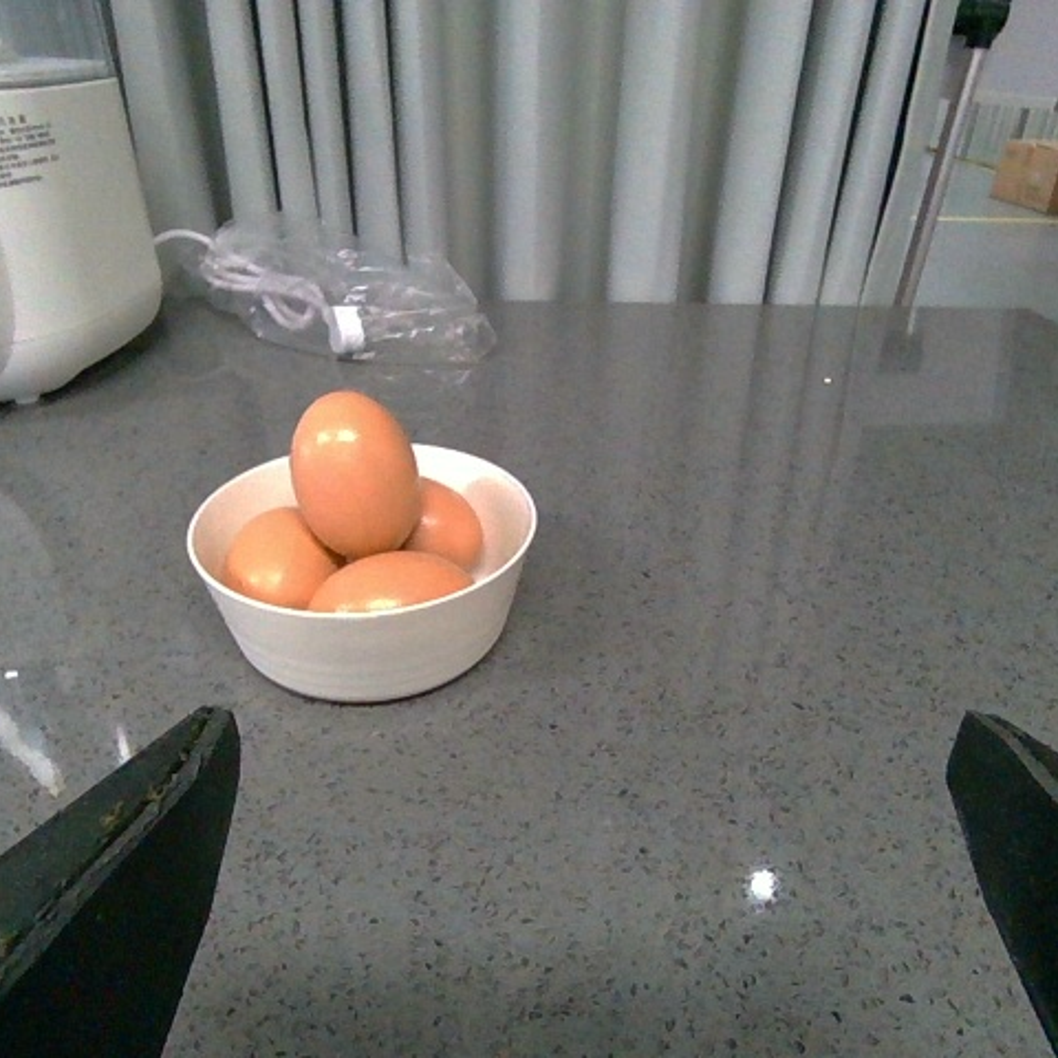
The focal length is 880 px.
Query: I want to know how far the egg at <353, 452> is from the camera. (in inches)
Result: Depth: 11.3 in.
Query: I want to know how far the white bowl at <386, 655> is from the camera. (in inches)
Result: Depth: 10.7 in.
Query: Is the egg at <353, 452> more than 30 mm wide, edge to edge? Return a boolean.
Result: true
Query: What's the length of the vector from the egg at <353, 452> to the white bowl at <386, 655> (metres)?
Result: About 0.067 m apart.
